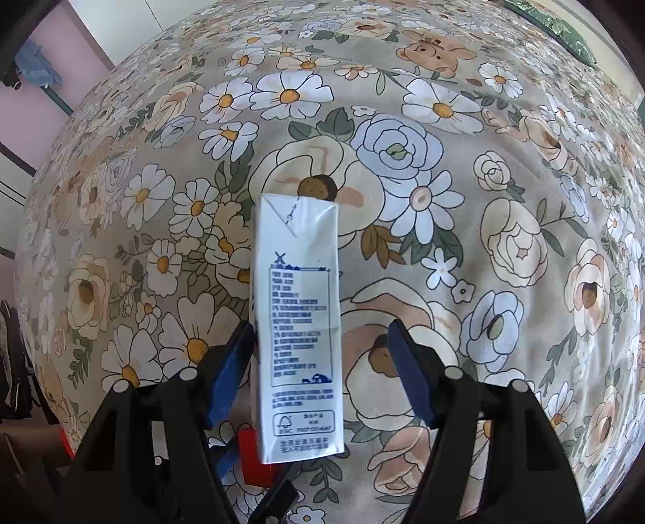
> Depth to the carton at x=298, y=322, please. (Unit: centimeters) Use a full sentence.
In this image, the depth of the carton at x=298, y=322 is roughly 10.2 cm.
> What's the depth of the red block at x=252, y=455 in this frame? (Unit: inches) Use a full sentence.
The distance between the lens and the red block at x=252, y=455 is 4.2 in.
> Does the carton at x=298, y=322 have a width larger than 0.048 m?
no
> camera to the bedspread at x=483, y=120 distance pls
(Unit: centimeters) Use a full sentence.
In camera coordinates, the bedspread at x=483, y=120 has a depth of 16.0 cm.
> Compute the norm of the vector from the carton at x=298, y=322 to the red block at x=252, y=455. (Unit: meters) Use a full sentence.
The distance of the carton at x=298, y=322 from the red block at x=252, y=455 is about 0.092 m.
